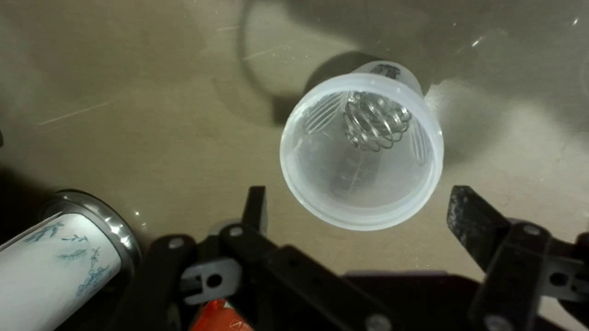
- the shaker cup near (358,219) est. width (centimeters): 9.3
